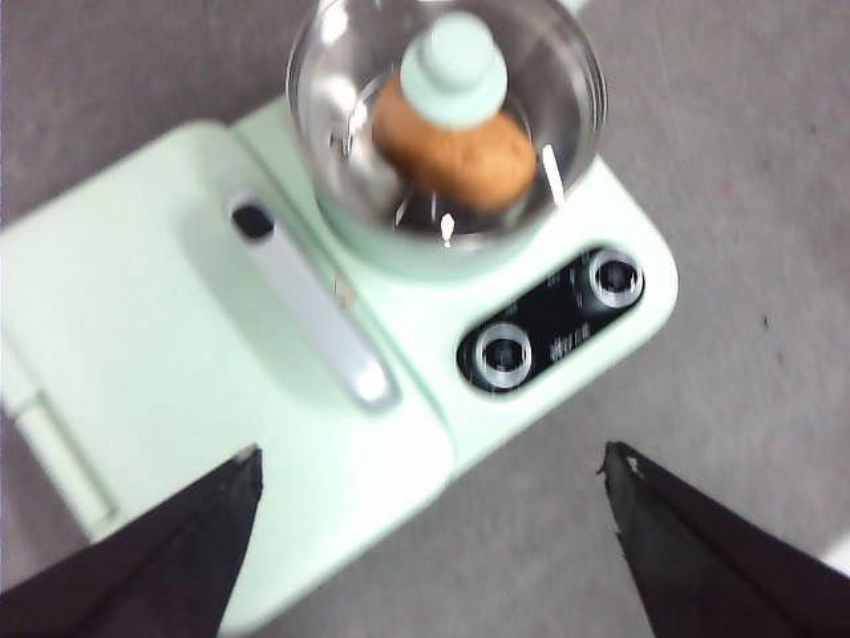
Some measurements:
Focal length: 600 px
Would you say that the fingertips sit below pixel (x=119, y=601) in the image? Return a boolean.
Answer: false
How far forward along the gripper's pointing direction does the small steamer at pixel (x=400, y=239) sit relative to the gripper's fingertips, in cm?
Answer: about 18.0 centimeters
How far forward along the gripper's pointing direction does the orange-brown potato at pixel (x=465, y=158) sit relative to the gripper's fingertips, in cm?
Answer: about 20.6 centimeters
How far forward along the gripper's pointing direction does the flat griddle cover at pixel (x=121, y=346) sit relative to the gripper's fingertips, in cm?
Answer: about 19.3 centimeters
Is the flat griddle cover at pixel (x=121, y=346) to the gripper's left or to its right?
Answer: left
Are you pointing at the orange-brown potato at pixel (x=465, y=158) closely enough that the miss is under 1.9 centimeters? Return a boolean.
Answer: false
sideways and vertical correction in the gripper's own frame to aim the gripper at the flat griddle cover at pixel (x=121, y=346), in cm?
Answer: left 16.8 centimeters, down 5.6 centimeters
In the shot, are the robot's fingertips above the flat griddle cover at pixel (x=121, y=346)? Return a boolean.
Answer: false
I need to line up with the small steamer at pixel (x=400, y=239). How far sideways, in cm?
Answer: left 1.8 centimeters
